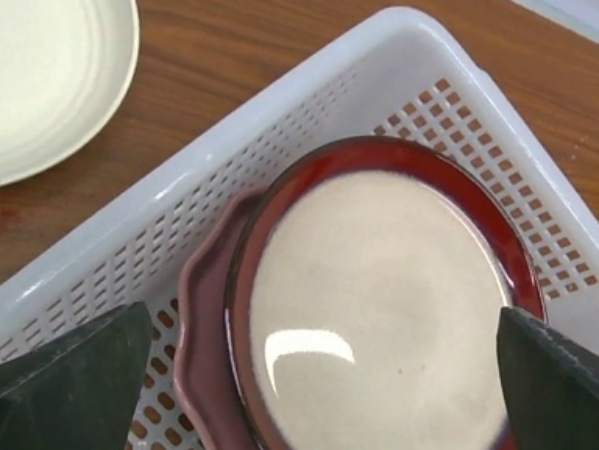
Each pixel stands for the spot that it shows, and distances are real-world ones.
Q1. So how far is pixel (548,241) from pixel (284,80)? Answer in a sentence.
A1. I get 7.9 in.

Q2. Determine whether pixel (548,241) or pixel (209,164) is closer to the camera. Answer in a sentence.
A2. The nearer one is pixel (209,164).

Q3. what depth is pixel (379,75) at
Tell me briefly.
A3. Depth: 13.8 in.

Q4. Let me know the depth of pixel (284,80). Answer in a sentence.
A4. Pixel (284,80) sits about 11.1 in away.

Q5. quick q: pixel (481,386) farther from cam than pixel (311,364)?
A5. Yes

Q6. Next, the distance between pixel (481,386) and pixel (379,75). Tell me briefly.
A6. Roughly 7.3 in.

